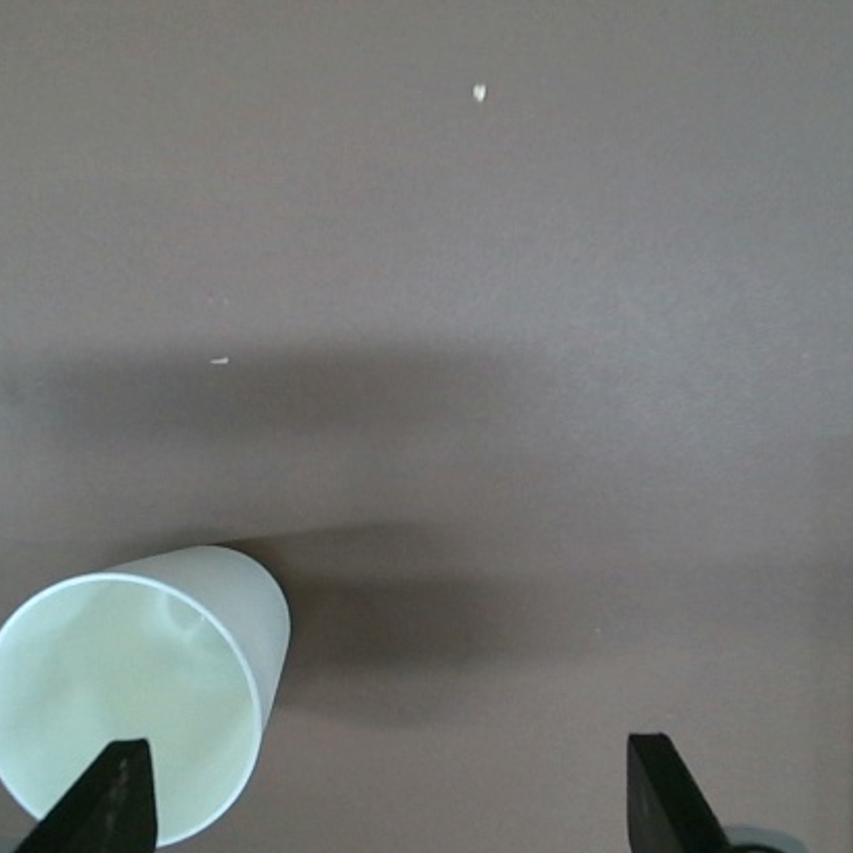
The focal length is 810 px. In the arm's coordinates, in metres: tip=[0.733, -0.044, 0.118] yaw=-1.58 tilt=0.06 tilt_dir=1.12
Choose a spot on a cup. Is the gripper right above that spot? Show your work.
Cup: pixel (158, 650)
Where the gripper would land: (427, 593)
Offset right in the picture ~ -0.094 m
Offset up in the picture ~ -0.017 m
Picture right, in the arm's axes = (cos(yaw), sin(yaw)) = (cos(-1.58), sin(-1.58)) = (-0.009, -1.000)
Picture up, in the arm's axes = (-sin(yaw), cos(yaw)) = (1.000, -0.009)
Move = offset right * picture right + offset up * picture up = -0.094 * (-0.009, -1.000) + (-0.017) * (1.000, -0.009) = (-0.016, 0.094) m
Target = tip + move = (0.733, -0.044) + (-0.016, 0.094) = (0.717, 0.050) m
Length of the move = sqrt((-0.016)**2 + 0.094**2) = 0.095 m
Lined up (within 0.02 m)? 0.095 >= 0.02, so no
